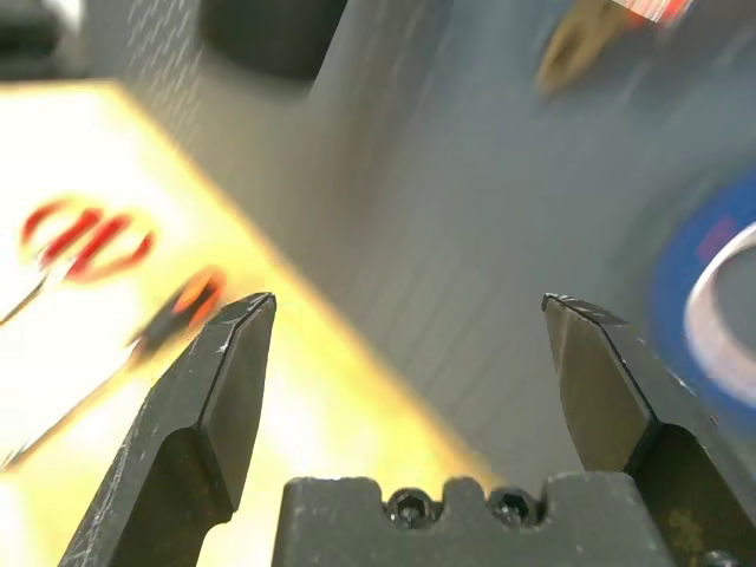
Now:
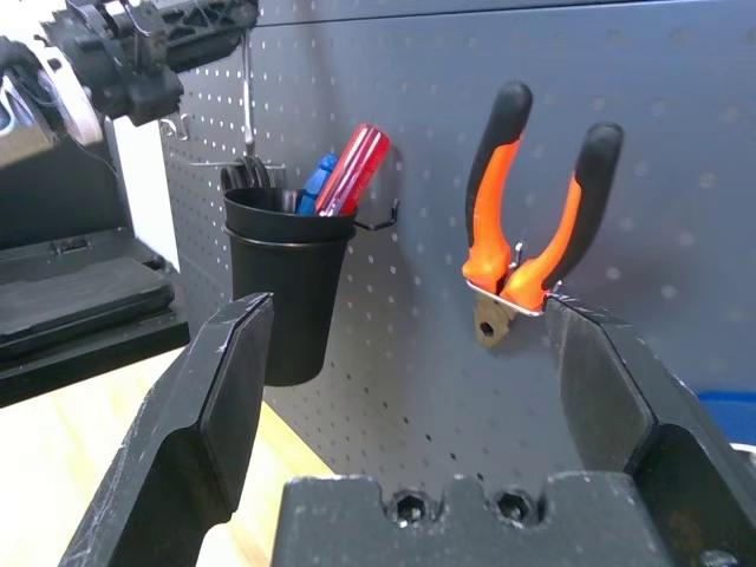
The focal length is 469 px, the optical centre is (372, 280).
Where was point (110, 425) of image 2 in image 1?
out of view
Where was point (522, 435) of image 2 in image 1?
[547, 203]
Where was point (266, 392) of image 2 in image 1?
[197, 154]
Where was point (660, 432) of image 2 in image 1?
on the gripper
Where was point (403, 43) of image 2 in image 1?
out of view
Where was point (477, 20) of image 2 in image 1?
out of view
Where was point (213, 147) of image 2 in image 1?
out of view
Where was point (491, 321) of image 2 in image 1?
[582, 32]
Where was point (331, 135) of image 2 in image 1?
out of view
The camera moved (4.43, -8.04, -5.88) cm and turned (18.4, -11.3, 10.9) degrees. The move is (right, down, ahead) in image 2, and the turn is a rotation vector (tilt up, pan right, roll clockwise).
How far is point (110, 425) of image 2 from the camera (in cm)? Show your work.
Match in image 1: out of view, so can't triangulate
Estimated depth ≈ 54.1 cm
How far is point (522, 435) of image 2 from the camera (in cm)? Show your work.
Match in image 1: (547, 203)
Lens distortion: small
Without the rotation = (547, 203) rotated by (-18.4, 11.3, -10.9) degrees = (654, 310)
Parallax in x = 654 − 522 = 132 px
Pixels from centre = 654 − 372 = 282 px
Depth = (focal length × move right − pixels from centre × move ahead) ÷ parallax = (469 × 4.43 − 282 × (-5.88)) ÷ 132 = (2077.67 − (-1658.16)) ÷ 132 = 3735.83 ÷ 132 = 28.3 cm
